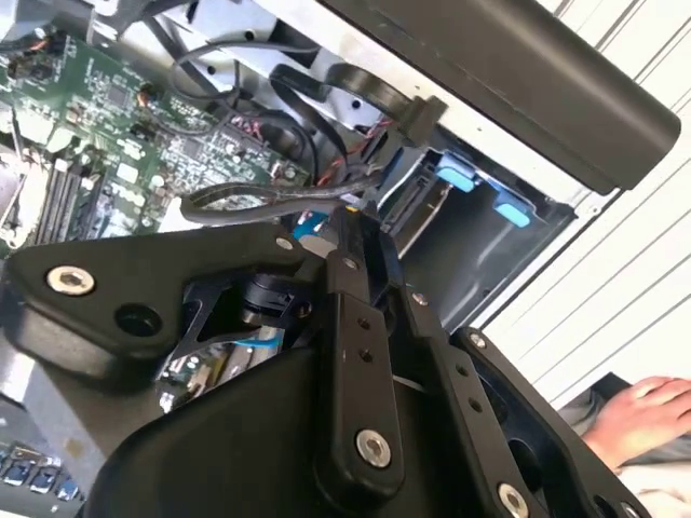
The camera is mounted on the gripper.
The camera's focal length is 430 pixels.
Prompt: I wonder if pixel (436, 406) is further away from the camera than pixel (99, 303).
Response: yes

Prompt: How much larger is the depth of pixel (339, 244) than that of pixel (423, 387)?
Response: 3.5 cm

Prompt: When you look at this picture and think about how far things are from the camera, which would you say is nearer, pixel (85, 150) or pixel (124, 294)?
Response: pixel (124, 294)

